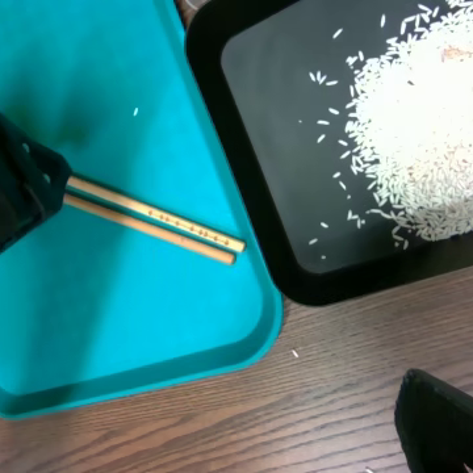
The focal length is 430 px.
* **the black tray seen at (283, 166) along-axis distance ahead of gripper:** 19.9cm
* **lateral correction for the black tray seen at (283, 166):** Right
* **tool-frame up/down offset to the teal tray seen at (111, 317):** Down by 13.0cm
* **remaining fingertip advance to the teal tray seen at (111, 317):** 21.0cm
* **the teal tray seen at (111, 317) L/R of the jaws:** Left
